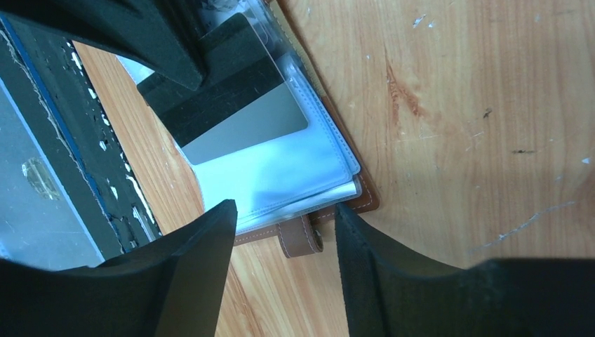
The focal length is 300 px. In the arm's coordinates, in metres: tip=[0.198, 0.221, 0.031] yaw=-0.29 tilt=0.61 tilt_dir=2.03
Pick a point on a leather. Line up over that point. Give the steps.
Leather: pixel (296, 233)
Where the gripper would land: (282, 206)
Offset right in the picture: about 0.006 m
Offset up in the picture: about -0.016 m
Picture right, in the arm's axes = (cos(yaw), sin(yaw)) = (cos(-0.29), sin(-0.29)) = (0.958, -0.286)
Picture up, in the arm's axes = (-sin(yaw), cos(yaw)) = (0.286, 0.958)
Move = offset right * picture right + offset up * picture up = 0.006 * (0.958, -0.286) + (-0.016) * (0.286, 0.958) = (0.001, -0.017) m
New position = tip + move = (0.198, 0.221) + (0.001, -0.017) = (0.199, 0.204) m
Length of the move = sqrt(0.001^2 + (-0.017)^2) = 0.017 m
Lined up to begin with (within 0.02 m)? 0.017 < 0.02, so yes
